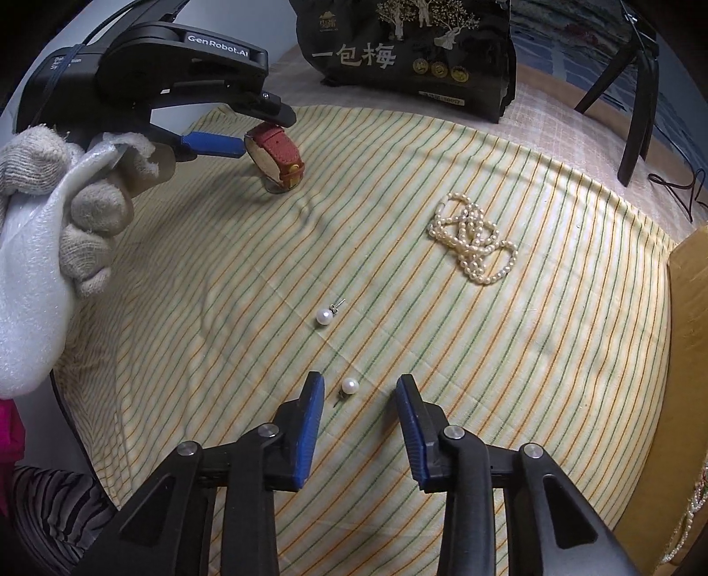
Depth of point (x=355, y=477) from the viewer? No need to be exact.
5 inches.
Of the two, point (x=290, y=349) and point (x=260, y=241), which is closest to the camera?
Point (x=290, y=349).
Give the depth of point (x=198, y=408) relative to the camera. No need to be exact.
6 inches.
